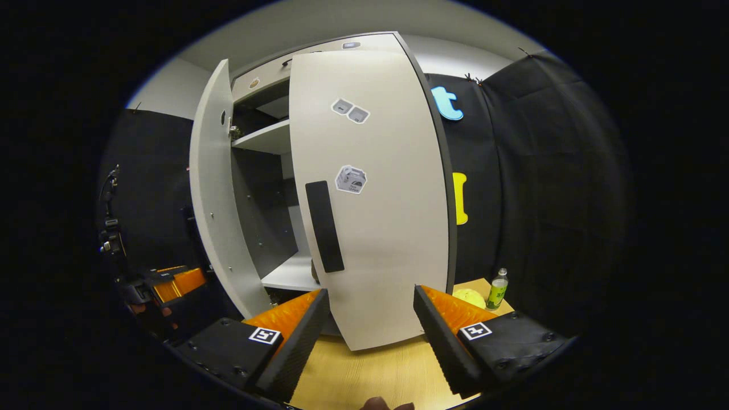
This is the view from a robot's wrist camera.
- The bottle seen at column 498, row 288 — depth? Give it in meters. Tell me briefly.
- 0.477 metres from the camera.
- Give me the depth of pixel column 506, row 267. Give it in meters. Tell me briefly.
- Its depth is about 0.875 metres.
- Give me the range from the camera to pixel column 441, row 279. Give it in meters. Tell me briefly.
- Looks like 0.344 metres.
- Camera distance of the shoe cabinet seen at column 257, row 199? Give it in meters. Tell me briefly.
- It's roughly 0.483 metres from the lens.
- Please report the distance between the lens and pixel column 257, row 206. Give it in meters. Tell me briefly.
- 0.483 metres or so.
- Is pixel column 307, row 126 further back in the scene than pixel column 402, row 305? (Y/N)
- N
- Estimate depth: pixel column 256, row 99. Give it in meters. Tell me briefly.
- That's 0.364 metres.
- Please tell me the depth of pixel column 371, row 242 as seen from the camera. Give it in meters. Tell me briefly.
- That's 0.308 metres.
